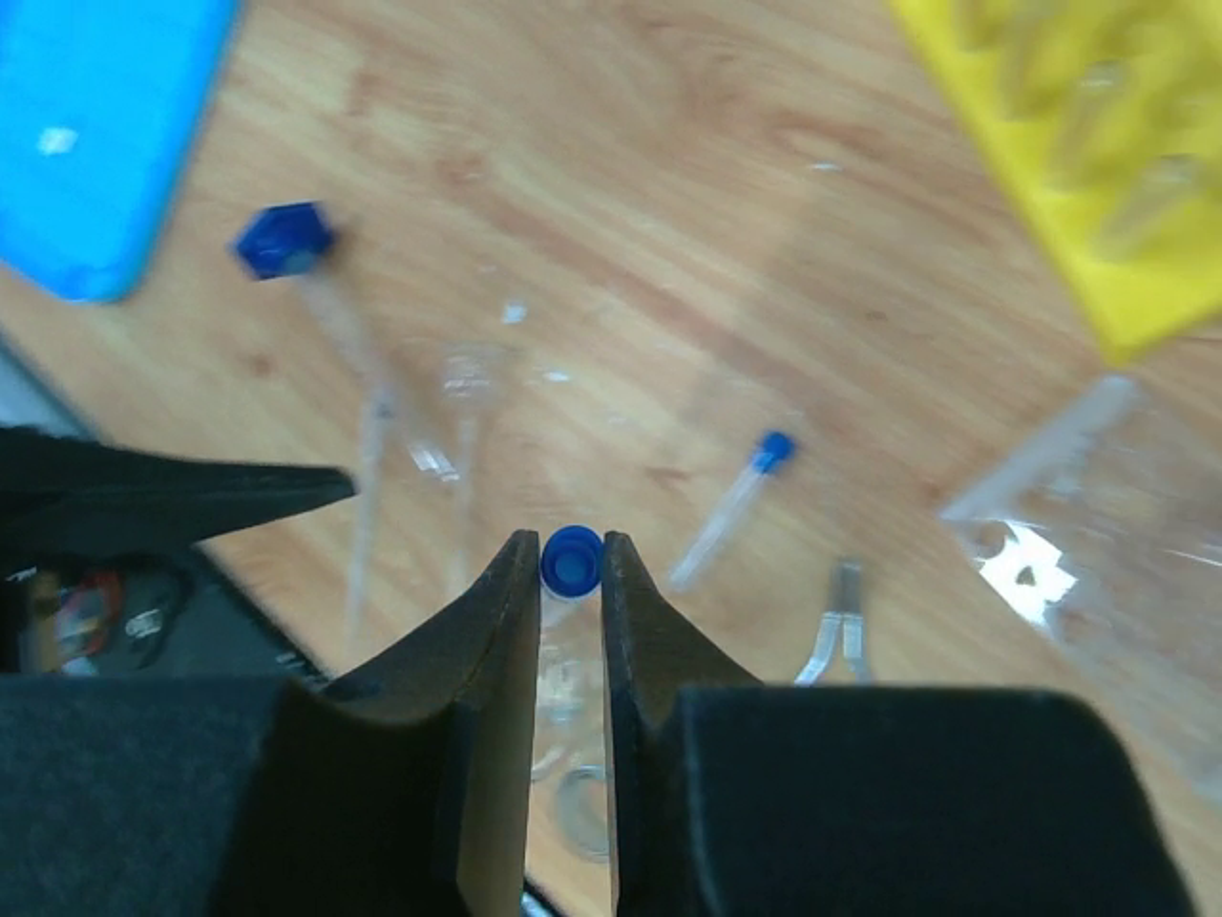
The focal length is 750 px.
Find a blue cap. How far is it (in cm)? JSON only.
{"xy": [569, 568], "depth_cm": 13.8}
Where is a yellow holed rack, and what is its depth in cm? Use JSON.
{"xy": [1089, 100], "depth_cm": 20.7}
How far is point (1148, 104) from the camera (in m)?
0.259
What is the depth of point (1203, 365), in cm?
26.1
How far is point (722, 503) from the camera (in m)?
0.329
